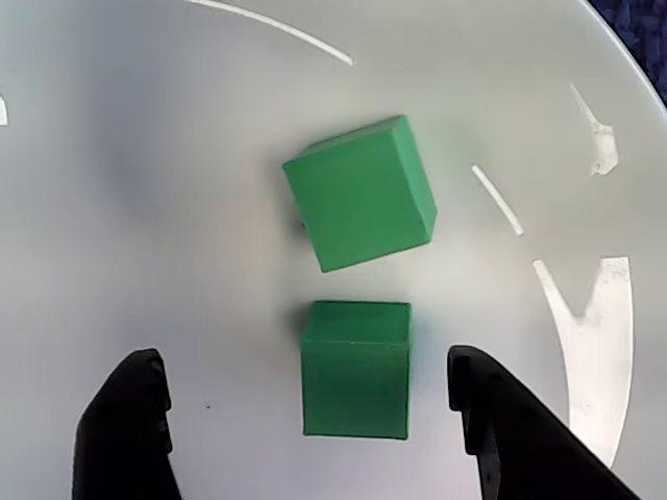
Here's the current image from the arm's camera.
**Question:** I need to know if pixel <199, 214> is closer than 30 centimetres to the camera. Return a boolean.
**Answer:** true

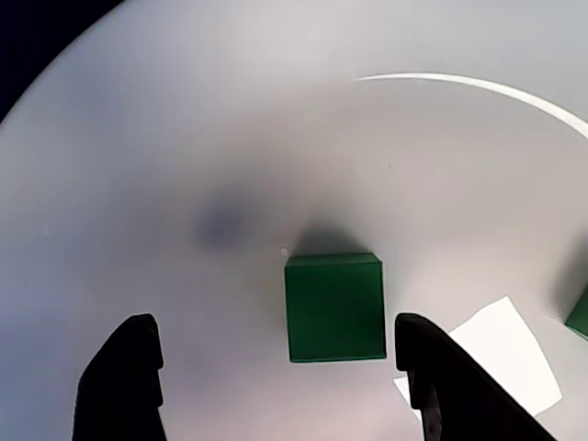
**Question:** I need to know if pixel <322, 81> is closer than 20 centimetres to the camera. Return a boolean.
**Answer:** true

